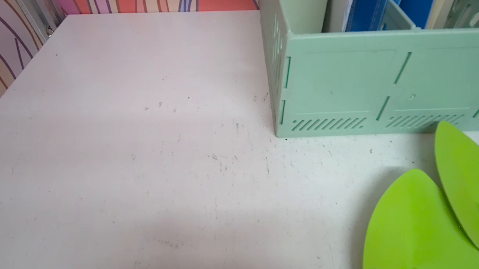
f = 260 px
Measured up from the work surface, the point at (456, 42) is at 3in.
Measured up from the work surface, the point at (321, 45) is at 3in.
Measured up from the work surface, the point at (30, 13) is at 1in.
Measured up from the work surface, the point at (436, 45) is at 3in.
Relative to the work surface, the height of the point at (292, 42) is 3in.
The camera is 7in above the work surface.
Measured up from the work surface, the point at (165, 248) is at 0in.
